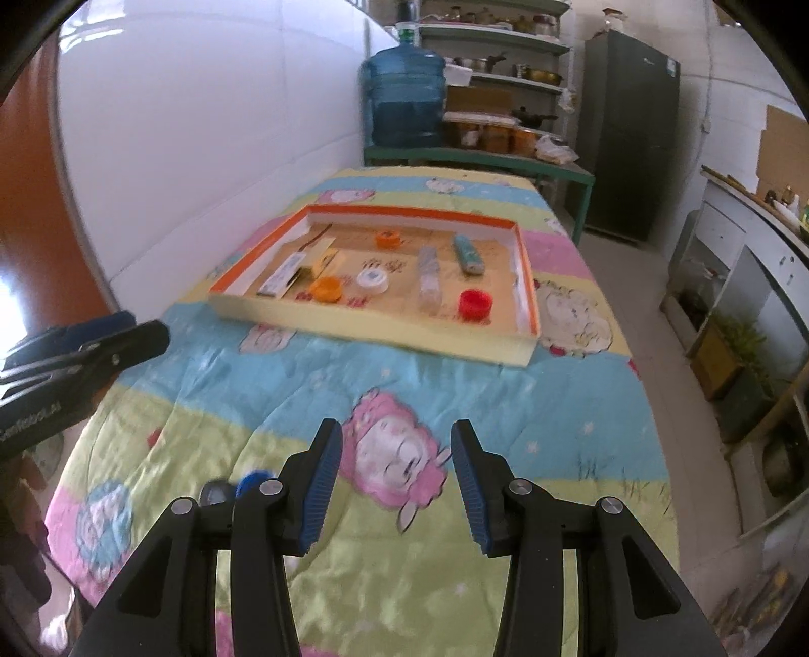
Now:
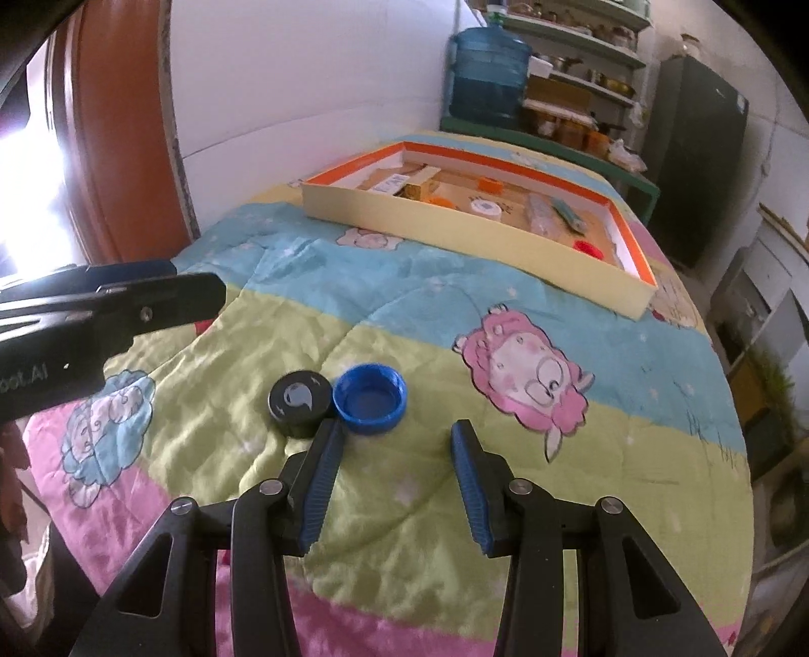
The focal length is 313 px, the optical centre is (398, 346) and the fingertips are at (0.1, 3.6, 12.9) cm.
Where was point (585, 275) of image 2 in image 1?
[457, 342]
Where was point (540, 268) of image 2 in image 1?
[415, 341]
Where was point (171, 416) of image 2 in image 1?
[145, 514]
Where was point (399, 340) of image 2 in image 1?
[284, 441]
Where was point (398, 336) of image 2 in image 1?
[284, 438]
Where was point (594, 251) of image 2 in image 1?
[483, 300]
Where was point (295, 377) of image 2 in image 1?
[214, 484]
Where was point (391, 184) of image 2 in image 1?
[287, 269]
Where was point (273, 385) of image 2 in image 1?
[202, 490]
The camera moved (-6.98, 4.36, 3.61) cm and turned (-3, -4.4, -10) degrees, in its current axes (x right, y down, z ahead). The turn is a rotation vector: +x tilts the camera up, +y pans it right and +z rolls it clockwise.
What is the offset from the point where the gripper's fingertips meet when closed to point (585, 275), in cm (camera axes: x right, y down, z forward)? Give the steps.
Same point in image 1: (457, 342)
Lens distortion: too large to triangulate
Depth ≈ 18.9 cm
Right of the camera ≈ 13.3 cm
Down from the camera ≈ -5.0 cm
Offset = (right, down, depth) − fingertips = (13.3, -5.0, 18.9) − (0.1, 3.6, 12.9) = (13.2, -8.6, 6.0) cm
Between the fingers? no
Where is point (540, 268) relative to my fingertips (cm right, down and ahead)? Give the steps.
Same point in image 1: (415, 341)
Lens distortion: too large to triangulate
Depth ≈ 20.3 cm
Right of the camera ≈ 10.2 cm
Down from the camera ≈ -5.6 cm
Offset = (right, down, depth) − fingertips = (10.2, -5.6, 20.3) − (0.1, 3.6, 12.9) = (10.1, -9.2, 7.4) cm
Between the fingers? no
